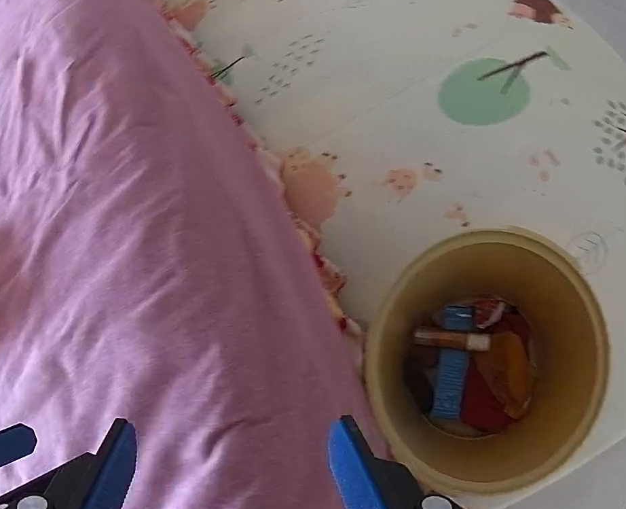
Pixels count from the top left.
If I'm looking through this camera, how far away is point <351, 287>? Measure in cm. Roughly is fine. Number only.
73
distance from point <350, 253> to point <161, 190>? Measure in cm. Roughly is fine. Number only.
49
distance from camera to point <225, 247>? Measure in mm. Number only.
285
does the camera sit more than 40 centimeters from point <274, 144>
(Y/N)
Y.
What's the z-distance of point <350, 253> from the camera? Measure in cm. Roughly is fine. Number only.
74
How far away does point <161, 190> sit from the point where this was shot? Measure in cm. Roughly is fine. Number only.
28
